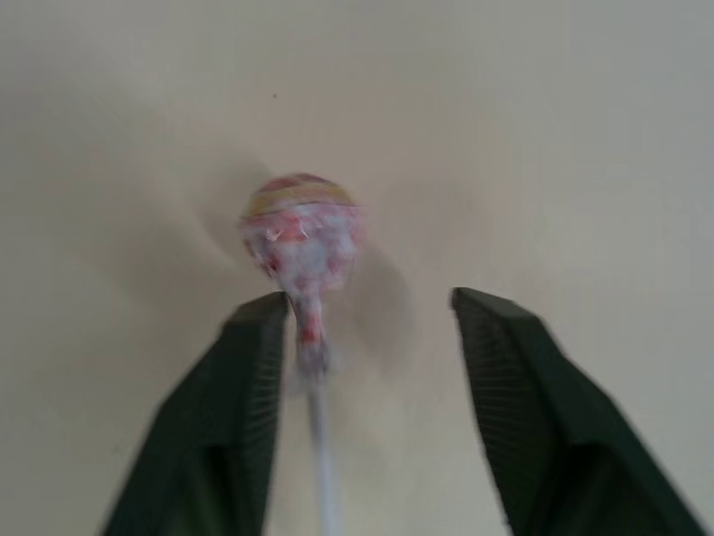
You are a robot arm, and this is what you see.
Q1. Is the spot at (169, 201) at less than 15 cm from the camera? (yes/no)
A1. yes

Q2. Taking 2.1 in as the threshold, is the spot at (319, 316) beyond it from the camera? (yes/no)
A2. yes

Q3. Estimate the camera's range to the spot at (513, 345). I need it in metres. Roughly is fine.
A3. 0.07 m

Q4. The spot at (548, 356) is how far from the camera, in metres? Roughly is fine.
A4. 0.07 m

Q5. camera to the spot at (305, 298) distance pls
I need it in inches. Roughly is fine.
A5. 4 in

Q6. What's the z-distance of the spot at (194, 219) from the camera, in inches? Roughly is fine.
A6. 4 in

